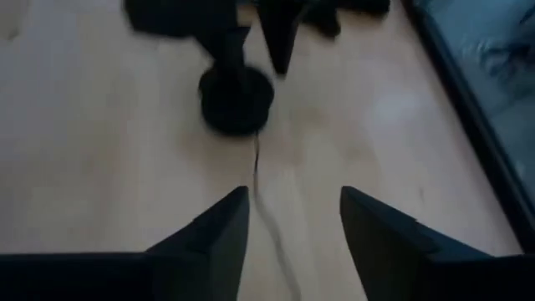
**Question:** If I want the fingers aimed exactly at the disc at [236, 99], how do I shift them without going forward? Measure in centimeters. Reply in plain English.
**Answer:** Roughly 4.4cm to the left and 1.0cm up.

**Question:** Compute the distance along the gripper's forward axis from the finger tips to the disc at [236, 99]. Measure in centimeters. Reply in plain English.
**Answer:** 16.9cm along the approach axis.

